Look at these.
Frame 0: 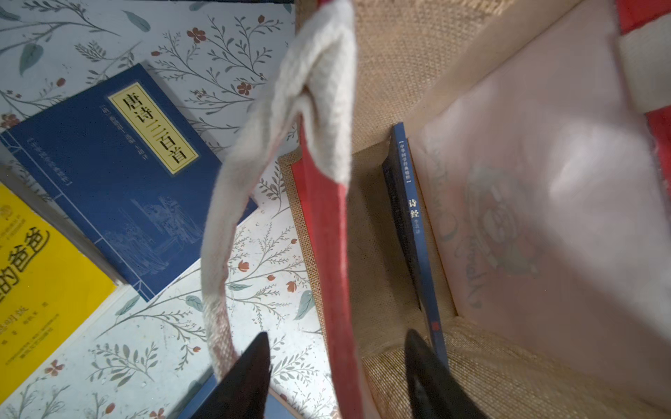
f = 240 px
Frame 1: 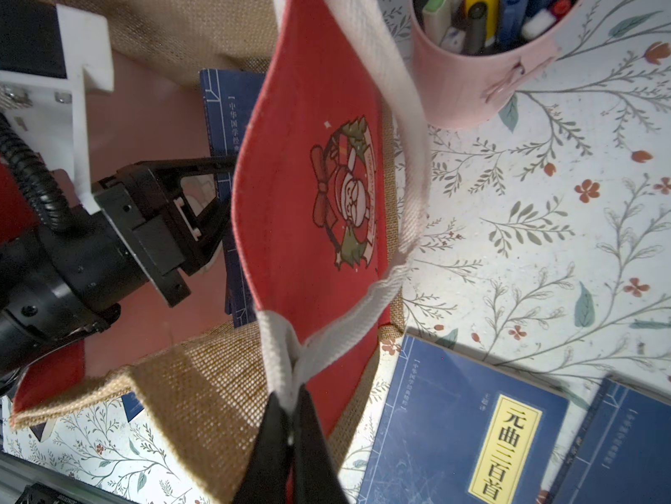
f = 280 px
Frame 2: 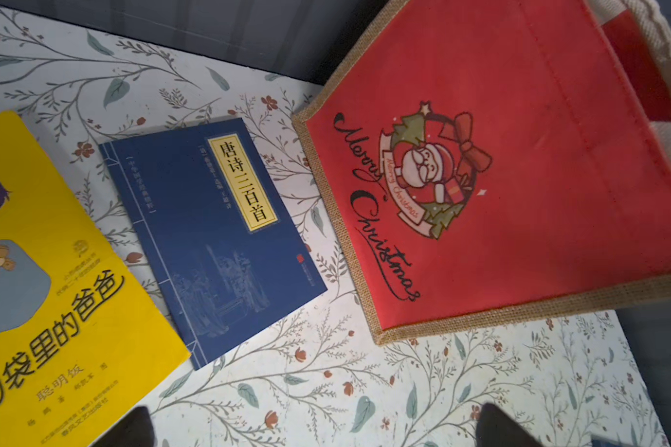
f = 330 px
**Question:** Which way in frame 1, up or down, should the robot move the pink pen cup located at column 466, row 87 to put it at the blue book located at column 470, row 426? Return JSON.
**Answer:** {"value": "down"}

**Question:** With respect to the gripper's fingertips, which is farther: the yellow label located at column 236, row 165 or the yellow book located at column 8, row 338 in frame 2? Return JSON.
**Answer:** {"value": "yellow label"}

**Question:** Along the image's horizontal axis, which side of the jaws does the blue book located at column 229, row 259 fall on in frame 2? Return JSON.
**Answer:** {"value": "left"}

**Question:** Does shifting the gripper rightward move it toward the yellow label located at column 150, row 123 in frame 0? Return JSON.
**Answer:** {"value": false}

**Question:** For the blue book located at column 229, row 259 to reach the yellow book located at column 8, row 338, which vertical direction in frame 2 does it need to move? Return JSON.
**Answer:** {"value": "down"}

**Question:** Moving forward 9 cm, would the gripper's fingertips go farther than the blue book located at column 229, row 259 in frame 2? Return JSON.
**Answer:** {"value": false}

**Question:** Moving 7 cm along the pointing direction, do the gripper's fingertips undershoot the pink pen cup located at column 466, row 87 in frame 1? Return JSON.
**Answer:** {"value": true}

